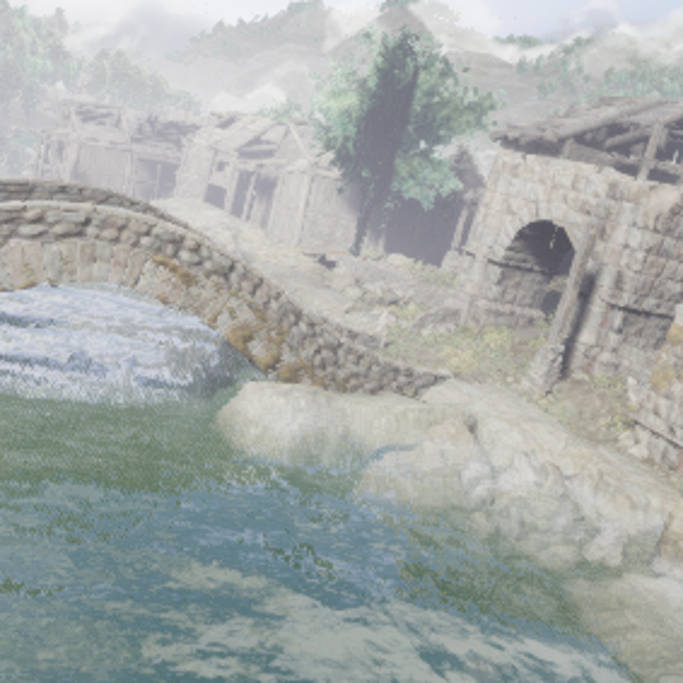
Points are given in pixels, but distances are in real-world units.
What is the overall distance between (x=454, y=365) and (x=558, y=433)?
5.29 meters

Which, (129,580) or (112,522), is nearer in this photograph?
(129,580)

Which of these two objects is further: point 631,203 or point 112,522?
point 631,203

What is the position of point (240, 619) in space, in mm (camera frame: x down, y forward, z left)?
(4346, 11947, 1584)

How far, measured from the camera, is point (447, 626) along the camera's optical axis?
12.5m

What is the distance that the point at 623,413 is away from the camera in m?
20.7

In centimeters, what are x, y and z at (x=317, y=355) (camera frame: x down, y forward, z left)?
(41, 2027, 64)

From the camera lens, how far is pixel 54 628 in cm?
1084

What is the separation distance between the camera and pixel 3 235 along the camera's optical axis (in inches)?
626

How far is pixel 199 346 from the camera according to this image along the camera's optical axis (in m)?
24.0

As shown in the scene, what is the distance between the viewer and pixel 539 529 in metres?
15.8

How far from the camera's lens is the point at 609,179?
23857 mm

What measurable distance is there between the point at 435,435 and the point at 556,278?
2359 cm

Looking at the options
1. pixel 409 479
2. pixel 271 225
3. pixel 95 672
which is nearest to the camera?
pixel 95 672

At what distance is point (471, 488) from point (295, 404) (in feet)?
14.9

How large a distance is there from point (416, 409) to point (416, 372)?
2.79 m

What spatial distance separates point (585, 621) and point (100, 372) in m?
14.5

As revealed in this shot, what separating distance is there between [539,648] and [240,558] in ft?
17.2

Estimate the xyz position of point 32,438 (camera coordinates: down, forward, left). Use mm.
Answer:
(2110, 16613, 6678)

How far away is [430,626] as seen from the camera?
40.8 feet

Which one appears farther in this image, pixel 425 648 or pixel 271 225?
pixel 271 225

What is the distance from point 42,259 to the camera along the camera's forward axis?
16.3m

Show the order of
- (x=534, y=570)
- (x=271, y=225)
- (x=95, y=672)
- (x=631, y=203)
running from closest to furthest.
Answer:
(x=95, y=672)
(x=534, y=570)
(x=631, y=203)
(x=271, y=225)
